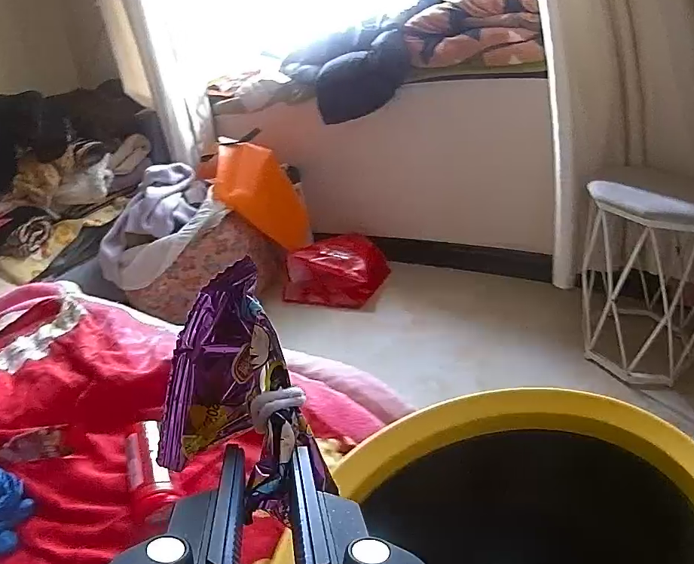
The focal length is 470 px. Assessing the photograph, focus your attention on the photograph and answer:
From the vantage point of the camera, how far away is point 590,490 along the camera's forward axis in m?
0.260

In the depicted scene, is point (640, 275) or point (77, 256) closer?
point (640, 275)

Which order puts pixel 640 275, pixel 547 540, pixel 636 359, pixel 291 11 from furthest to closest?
pixel 291 11, pixel 640 275, pixel 636 359, pixel 547 540

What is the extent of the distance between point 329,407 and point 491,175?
3.953ft

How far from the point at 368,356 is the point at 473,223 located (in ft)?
1.924

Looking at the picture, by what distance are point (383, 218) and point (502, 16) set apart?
2.741 ft

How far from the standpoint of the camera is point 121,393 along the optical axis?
35.8 cm

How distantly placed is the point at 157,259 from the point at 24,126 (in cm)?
80.0

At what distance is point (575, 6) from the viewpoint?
2.761 ft

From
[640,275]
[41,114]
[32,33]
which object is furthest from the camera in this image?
[32,33]

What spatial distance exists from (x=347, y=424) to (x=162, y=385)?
0.536 feet

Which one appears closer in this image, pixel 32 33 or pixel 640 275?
pixel 640 275

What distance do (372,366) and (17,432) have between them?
964mm

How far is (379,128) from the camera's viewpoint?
1.490m

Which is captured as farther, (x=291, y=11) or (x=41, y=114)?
(x=291, y=11)

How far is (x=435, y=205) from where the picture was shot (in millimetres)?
1532

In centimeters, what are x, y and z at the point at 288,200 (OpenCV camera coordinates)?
(-19.9, -28.8, 159.6)

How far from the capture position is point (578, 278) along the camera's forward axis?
1146 mm

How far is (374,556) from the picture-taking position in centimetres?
7.2

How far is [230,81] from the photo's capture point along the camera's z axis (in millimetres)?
1835

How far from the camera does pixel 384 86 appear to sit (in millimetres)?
1351

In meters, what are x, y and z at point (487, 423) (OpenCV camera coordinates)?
(0.092, 0.086, 0.276)

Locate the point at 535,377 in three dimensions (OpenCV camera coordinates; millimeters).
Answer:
(470, 216, 1054)
